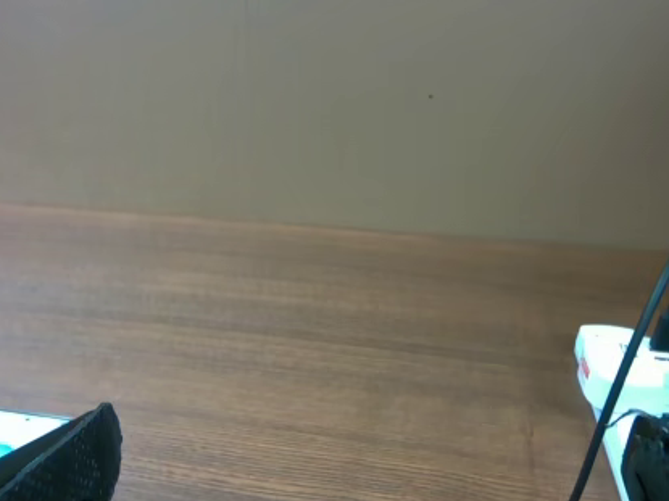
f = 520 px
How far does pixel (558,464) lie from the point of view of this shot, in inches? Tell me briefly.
From where the picture was taken, pixel (558,464) is about 12.5 inches away.

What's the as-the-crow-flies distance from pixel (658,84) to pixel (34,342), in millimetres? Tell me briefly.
Taking depth into account, pixel (658,84) and pixel (34,342) are 637 millimetres apart.

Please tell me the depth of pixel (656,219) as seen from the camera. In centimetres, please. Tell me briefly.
The estimated depth of pixel (656,219) from the camera is 57.8 centimetres.

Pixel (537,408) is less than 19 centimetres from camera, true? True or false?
false

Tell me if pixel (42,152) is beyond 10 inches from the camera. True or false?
true

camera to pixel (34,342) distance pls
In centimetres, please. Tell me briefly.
The range from the camera to pixel (34,342) is 44.5 centimetres.

